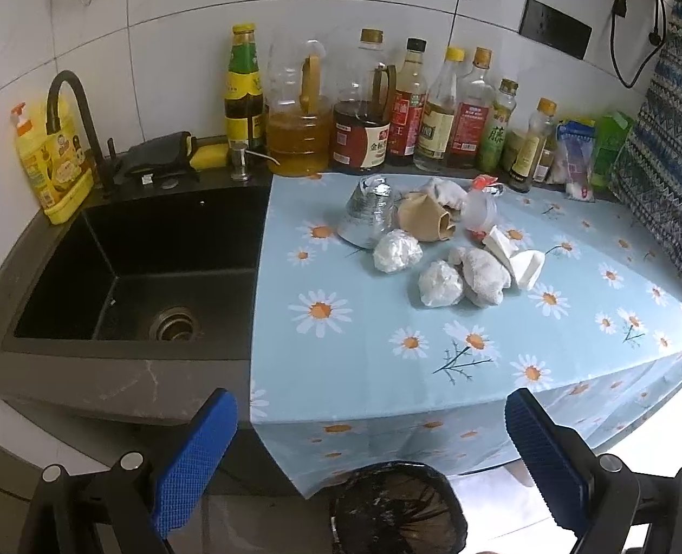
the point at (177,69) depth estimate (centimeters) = 48.2
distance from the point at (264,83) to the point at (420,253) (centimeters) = 39.1
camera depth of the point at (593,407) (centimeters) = 40.8
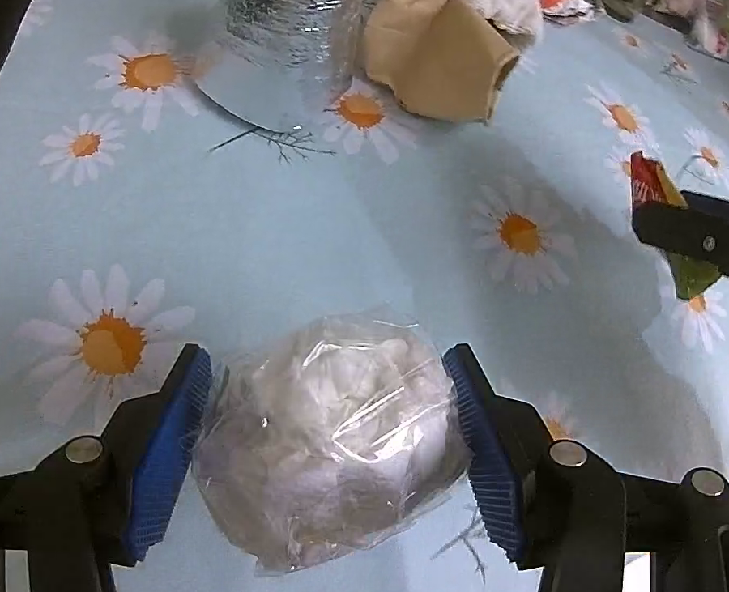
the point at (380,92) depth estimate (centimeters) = 24.0
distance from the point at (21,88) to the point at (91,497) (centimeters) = 20.8
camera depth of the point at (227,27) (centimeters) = 17.7
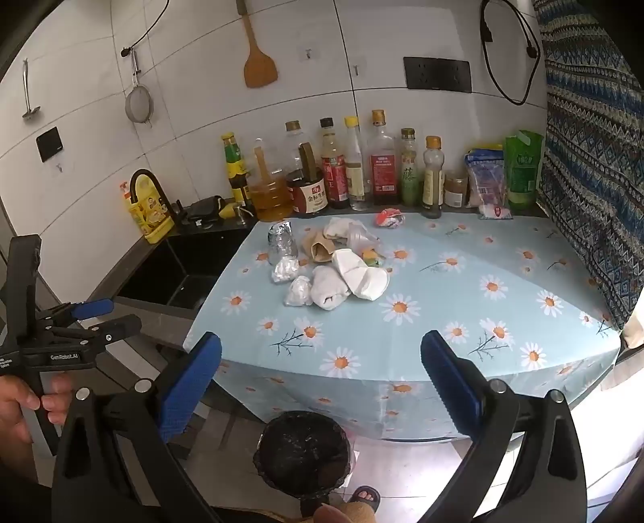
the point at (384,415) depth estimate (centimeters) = 40.5
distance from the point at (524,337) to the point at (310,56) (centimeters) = 73.9
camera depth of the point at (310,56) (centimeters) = 44.7
